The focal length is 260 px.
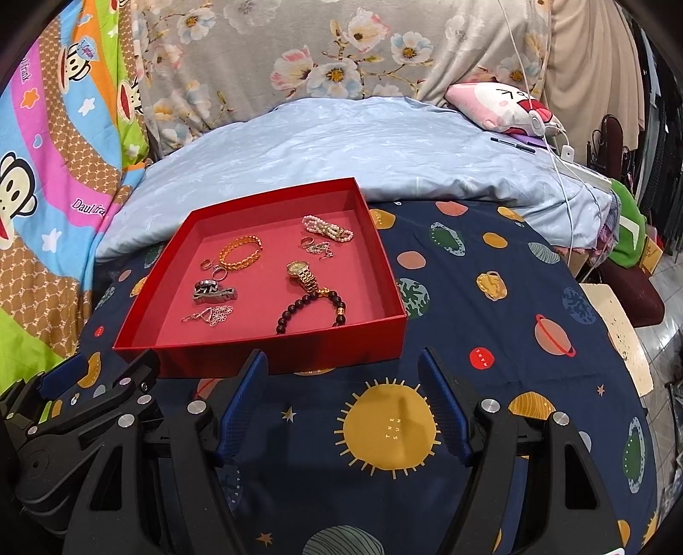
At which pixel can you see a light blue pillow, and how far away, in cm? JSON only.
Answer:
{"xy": [341, 145], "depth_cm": 51.1}

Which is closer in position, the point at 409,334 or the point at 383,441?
the point at 383,441

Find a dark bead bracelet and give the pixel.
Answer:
(313, 308)

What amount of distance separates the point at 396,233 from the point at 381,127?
52.6 centimetres

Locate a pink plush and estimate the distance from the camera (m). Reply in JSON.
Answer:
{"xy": [500, 106], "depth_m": 0.602}

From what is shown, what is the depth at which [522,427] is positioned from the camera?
0.203 ft

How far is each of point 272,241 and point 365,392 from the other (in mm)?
224

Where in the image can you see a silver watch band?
(214, 291)

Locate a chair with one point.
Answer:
(618,333)

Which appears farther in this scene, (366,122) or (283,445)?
(366,122)

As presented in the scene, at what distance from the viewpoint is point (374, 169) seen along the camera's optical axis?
39.0 cm

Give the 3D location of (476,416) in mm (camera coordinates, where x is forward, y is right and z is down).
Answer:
(67, 41, 40)

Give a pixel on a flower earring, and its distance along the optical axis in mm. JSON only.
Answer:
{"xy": [212, 315], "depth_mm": 242}

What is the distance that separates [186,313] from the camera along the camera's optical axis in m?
0.25

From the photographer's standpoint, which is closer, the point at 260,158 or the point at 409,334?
the point at 409,334

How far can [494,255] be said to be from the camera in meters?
0.27

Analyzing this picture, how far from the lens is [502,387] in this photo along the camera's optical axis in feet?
0.52

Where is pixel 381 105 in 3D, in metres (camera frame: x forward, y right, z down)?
(0.814, 0.143, -0.680)

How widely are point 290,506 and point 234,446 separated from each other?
99 mm

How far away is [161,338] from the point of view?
0.23 m

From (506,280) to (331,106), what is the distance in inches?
36.75

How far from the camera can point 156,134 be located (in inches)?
29.34

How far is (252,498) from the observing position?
0.405 feet
